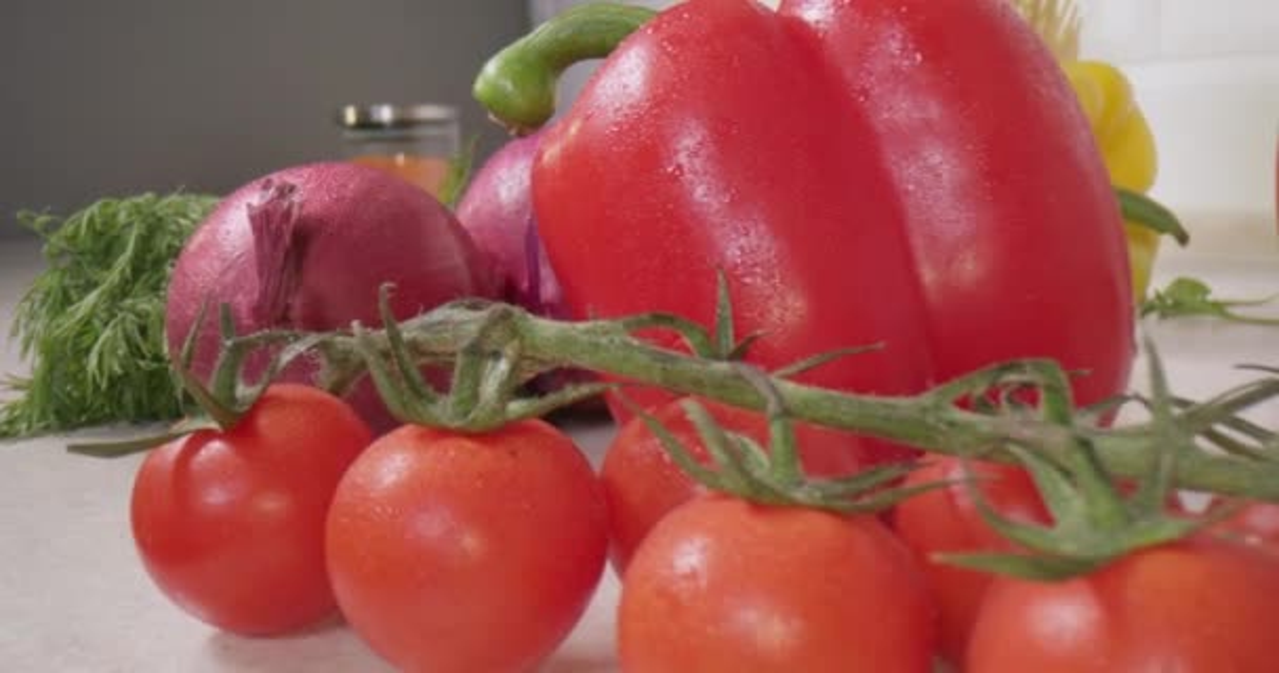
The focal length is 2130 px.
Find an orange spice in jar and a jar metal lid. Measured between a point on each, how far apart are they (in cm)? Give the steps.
Orange spice in jar: pixel (402, 139), depth ≈ 92.2 cm
Jar metal lid: pixel (394, 114), depth ≈ 91.4 cm
Difference across the image ≈ 1.0 cm
Depth difference = 92.2 − 91.4 = 0.8 cm
Distance = √(difference across the image² + depth difference²) = √(1.0² + 0.8²) = 1.3 cm
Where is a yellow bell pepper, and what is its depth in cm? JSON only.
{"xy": [1120, 150], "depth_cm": 66.2}
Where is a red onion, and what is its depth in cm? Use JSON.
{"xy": [322, 259], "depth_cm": 47.3}
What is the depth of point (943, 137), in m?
0.432
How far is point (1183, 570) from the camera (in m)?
0.315
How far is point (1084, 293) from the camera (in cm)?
43.6
